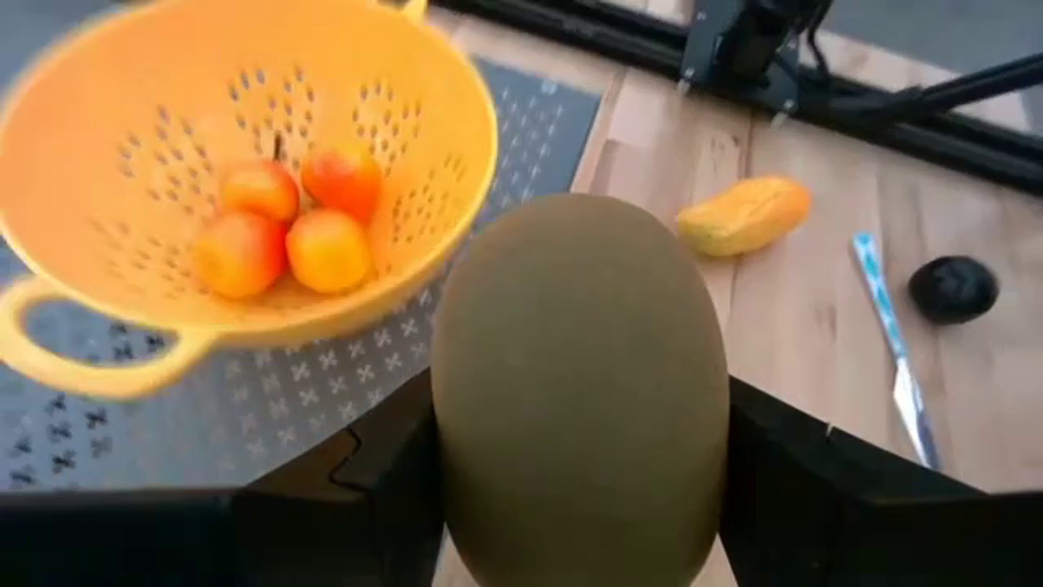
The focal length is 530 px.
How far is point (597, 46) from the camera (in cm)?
55.8
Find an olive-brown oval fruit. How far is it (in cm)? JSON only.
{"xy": [580, 372], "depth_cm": 7.4}
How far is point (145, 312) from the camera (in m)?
0.16
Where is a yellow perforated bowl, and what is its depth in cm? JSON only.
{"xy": [160, 97], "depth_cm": 20.1}
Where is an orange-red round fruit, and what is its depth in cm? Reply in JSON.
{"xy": [240, 253], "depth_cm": 18.7}
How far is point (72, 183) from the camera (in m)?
0.17
